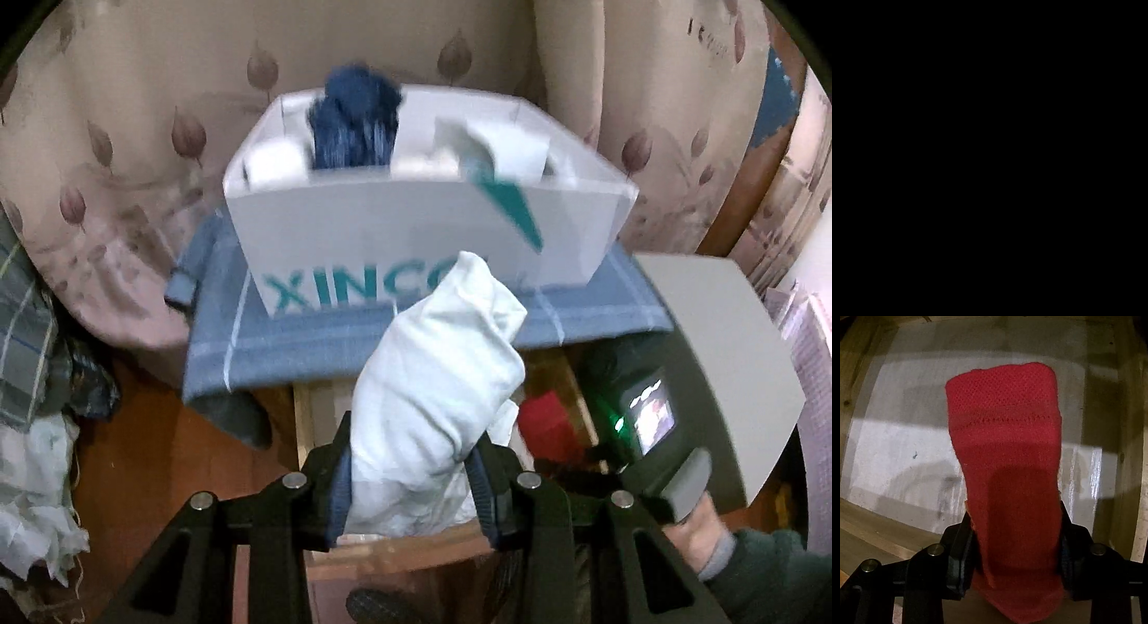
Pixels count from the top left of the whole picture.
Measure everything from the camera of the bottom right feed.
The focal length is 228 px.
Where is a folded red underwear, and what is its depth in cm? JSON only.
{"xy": [1010, 464], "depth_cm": 9.2}
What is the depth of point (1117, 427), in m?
0.211
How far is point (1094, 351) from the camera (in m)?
0.232
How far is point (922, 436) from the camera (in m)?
0.238
